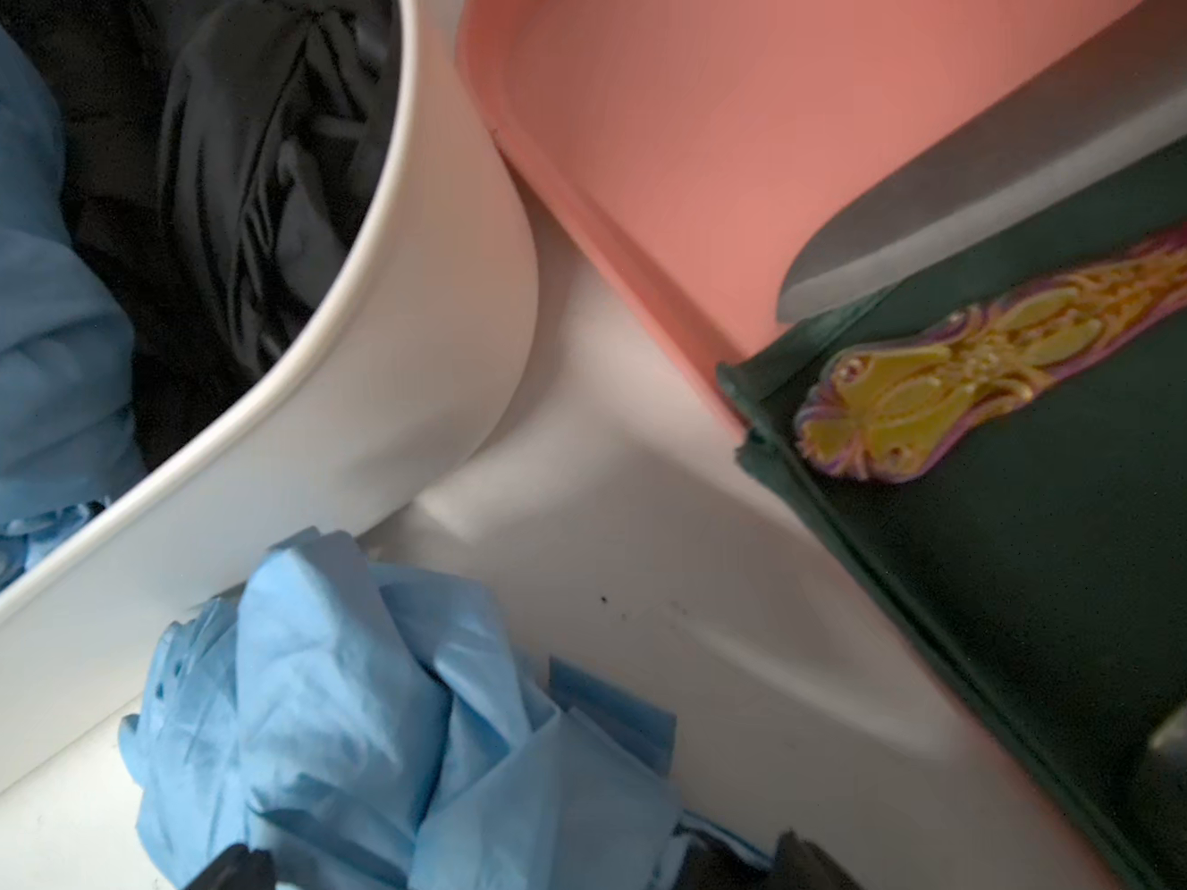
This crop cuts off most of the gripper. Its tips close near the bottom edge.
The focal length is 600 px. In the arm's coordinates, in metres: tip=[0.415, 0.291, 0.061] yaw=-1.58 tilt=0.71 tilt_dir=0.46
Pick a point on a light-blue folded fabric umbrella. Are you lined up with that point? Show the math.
Light-blue folded fabric umbrella: pixel (395, 743)
Where the gripper would land, going straight down: (516, 872)
Offset right in the image ≈ -0.008 m
Offset up in the image ≈ 0.021 m
Image right, in the arm's axes = (cos(yaw), sin(yaw)) = (cos(-1.58), sin(-1.58)) = (-0.009, -1.000)
Image up, in the arm's axes = (-sin(yaw), cos(yaw)) = (1.000, -0.009)
Move = offset right · image right + offset up · image up = -0.008 · (-0.009, -1.000) + 0.021 · (1.000, -0.009) = (0.021, 0.008) m
Target = tip + move = (0.415, 0.291) + (0.021, 0.008) = (0.436, 0.299) m
Length of the move = √(0.021² + 0.008²) = 0.022 m
Lined up (within 0.02 m)? 0.022 ≥ 0.02, so no
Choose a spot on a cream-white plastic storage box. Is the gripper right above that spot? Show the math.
Cream-white plastic storage box: pixel (413, 354)
Where the gripper would land, going straight down: (516, 872)
Offset right in the image ≈ -0.015 m
Offset up in the image ≈ 0.079 m
Image right, in the arm's axes = (cos(yaw), sin(yaw)) = (cos(-1.58), sin(-1.58)) = (-0.009, -1.000)
Image up, in the arm's axes = (-sin(yaw), cos(yaw)) = (1.000, -0.009)
Move = offset right · image right + offset up · image up = -0.015 · (-0.009, -1.000) + 0.079 · (1.000, -0.009) = (0.079, 0.014) m
Target = tip + move = (0.415, 0.291) + (0.079, 0.014) = (0.494, 0.305) m
Length of the move = √(0.079² + 0.014²) = 0.080 m
Lined up (within 0.02 m)? 0.080 ≥ 0.02, so no
